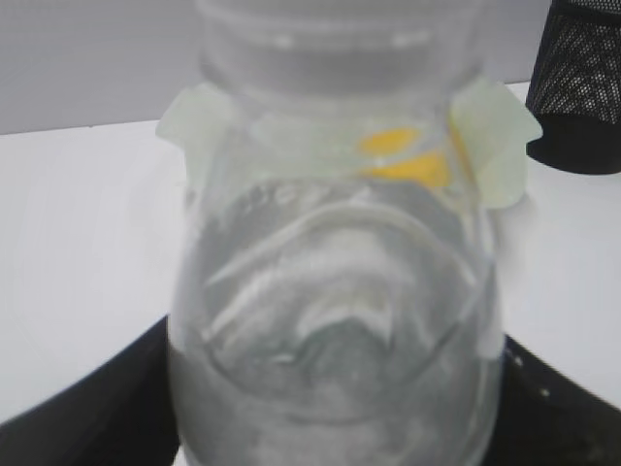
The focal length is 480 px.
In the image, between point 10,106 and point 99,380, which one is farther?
point 10,106

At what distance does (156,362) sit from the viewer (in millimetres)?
92

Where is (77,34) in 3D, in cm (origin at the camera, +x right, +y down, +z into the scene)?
(-16.9, -13.2, 34.9)

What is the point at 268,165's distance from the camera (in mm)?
316

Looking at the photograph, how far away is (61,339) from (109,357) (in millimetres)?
27

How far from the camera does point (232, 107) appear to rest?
1.115 feet

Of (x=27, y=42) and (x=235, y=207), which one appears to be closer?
(x=235, y=207)

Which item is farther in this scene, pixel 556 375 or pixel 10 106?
pixel 10 106

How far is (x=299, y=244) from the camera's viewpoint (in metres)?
0.259

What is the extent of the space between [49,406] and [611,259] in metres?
0.264

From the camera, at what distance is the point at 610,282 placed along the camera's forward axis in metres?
0.238

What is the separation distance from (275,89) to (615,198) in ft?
0.799

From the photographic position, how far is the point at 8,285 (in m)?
0.246

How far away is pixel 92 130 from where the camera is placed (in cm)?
38.0

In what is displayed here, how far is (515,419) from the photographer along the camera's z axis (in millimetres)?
83

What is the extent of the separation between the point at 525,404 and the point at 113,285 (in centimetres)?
21.4

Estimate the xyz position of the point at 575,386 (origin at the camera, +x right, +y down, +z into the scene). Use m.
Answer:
(0.046, 0.029, 0.083)

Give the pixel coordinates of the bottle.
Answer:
[335, 320]
